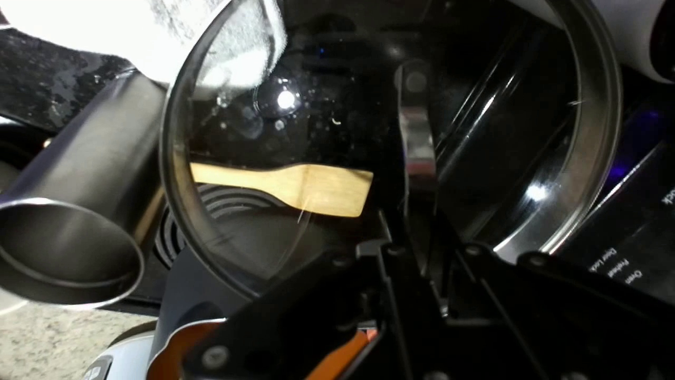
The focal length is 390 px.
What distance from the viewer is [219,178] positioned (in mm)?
376

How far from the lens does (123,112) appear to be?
0.266 metres

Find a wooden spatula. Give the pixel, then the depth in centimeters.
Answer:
(334, 190), 40.0 centimeters

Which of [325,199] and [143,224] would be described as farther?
[325,199]

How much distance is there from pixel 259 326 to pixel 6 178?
1.110ft

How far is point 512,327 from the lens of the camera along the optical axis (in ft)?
0.281

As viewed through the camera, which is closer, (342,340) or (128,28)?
(342,340)

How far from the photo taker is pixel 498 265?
118mm

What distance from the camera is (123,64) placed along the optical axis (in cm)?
32.1

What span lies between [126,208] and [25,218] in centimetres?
5.9

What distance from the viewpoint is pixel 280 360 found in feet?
0.278

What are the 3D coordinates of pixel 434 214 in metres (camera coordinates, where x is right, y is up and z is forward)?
(0.036, -0.009, 0.150)

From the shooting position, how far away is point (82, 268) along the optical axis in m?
0.233

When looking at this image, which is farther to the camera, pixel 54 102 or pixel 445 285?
pixel 54 102

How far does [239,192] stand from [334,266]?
0.972 feet

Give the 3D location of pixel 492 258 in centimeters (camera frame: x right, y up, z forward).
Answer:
(4.8, -2.1, 12.3)

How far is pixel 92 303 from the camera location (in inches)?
8.83

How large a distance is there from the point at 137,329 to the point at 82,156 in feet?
1.457
